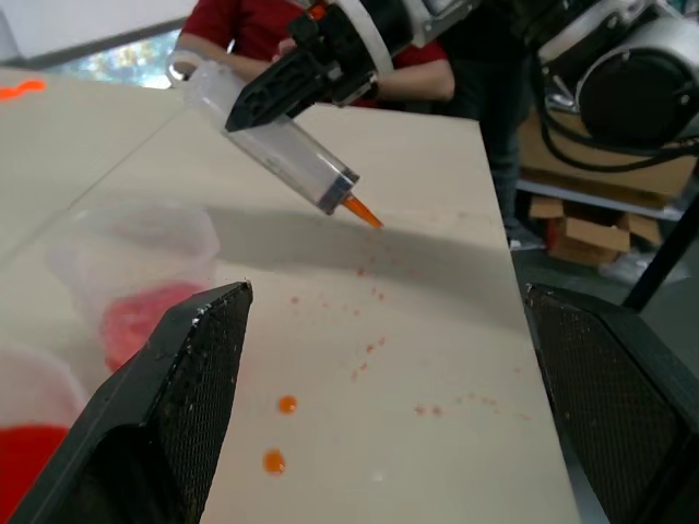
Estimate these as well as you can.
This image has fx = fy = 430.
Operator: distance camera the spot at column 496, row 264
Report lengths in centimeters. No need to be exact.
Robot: 36 cm
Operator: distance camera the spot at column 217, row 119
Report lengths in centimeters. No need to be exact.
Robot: 28 cm
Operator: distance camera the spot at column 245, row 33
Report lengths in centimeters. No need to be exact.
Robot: 92 cm
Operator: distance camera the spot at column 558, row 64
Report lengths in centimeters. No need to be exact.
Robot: 28 cm
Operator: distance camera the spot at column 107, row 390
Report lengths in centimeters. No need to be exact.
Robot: 6 cm
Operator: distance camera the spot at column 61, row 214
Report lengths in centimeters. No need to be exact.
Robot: 36 cm
